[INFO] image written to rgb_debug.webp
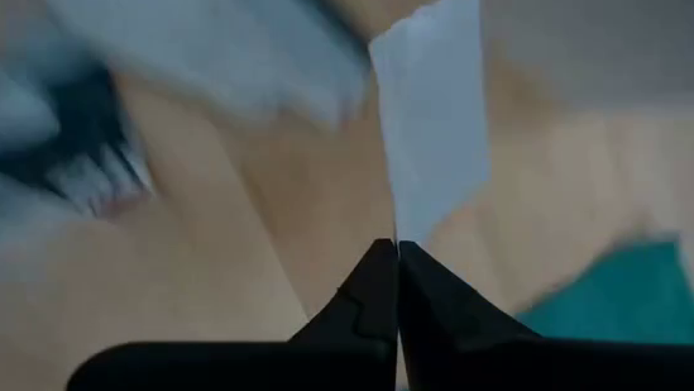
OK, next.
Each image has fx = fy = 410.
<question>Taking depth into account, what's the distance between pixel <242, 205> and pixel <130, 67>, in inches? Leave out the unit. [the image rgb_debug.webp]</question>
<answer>4.0</answer>
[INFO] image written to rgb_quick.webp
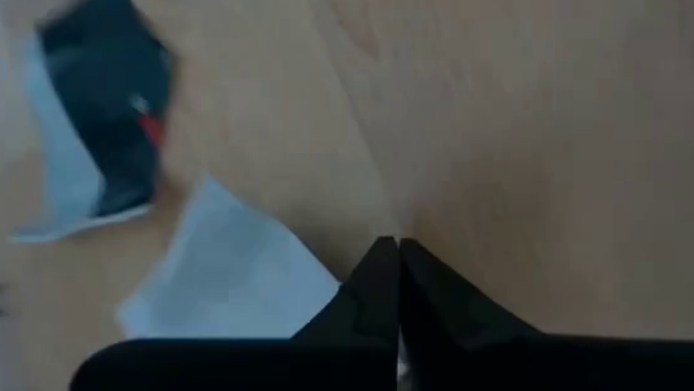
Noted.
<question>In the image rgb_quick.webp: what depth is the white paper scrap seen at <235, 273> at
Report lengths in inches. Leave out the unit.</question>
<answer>5.3</answer>
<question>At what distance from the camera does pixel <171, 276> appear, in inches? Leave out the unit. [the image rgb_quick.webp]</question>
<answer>5.7</answer>
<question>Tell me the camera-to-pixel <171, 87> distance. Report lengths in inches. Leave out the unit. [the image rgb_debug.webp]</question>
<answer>9.5</answer>
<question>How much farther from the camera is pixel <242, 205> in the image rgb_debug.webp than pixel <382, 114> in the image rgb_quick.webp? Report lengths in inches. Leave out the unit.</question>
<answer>4.6</answer>
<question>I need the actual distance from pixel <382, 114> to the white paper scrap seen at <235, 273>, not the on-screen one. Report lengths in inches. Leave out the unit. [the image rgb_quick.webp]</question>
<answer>2.8</answer>
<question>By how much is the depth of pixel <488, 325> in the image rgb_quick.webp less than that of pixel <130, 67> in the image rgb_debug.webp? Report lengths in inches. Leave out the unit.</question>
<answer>6.8</answer>
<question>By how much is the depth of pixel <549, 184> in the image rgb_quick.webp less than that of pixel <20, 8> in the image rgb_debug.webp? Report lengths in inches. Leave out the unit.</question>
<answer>4.2</answer>
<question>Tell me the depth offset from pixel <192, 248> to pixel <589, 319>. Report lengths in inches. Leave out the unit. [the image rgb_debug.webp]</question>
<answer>2.5</answer>
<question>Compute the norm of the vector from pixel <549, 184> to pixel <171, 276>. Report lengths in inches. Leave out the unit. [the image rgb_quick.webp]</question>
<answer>5.0</answer>
